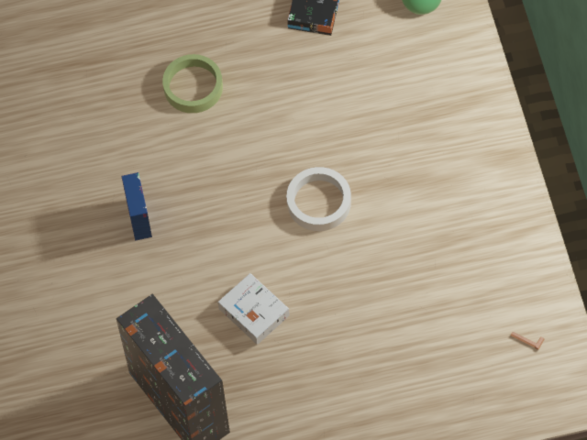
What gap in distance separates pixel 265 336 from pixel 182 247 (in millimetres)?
197

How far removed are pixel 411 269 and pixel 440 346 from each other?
0.441 feet

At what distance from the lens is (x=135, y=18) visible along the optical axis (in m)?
3.644

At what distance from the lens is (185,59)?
3.580 m

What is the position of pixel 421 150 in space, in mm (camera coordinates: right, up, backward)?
(198, 107, -3523)

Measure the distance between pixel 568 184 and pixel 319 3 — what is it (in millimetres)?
840

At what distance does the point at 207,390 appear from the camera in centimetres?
313.9

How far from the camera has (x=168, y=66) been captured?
357.5cm

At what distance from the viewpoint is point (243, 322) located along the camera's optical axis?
3374mm

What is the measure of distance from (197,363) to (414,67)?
0.697 m

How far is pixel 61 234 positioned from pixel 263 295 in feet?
1.094

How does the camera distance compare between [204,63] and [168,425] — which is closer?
[168,425]

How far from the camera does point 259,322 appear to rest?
3.373 meters

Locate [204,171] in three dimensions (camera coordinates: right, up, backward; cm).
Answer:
(-13.7, 7.4, -351.8)

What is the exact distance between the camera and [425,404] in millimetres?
3337

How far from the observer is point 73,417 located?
334.4cm

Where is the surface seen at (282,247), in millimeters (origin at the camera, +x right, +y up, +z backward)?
(-17, -41, -3457)

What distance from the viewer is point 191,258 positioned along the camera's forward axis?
135.95 inches

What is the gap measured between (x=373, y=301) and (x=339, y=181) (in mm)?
198
